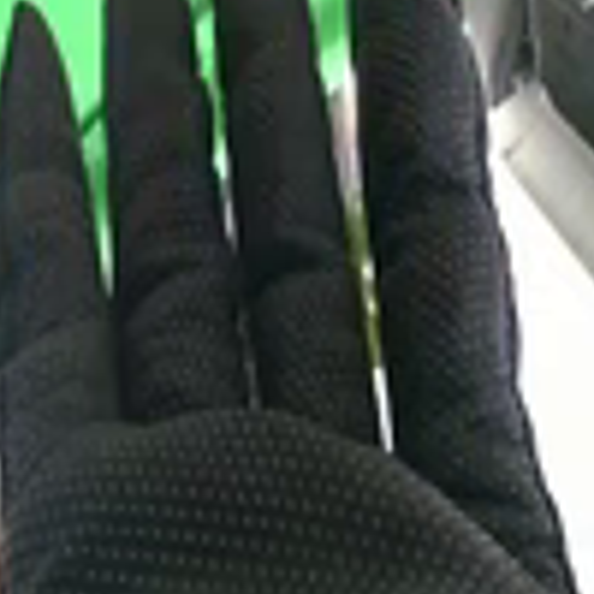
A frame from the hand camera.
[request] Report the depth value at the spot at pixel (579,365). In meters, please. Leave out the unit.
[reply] 2.26
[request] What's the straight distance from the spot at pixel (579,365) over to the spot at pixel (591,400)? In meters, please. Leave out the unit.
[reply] 0.07
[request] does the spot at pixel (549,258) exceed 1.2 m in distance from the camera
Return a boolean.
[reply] True
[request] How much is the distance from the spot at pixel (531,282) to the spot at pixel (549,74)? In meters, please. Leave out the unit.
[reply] 0.46
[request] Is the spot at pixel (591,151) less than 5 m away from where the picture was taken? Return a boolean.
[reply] True
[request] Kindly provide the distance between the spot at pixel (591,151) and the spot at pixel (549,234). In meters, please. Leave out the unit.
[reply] 0.28
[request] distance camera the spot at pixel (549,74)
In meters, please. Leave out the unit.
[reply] 2.50
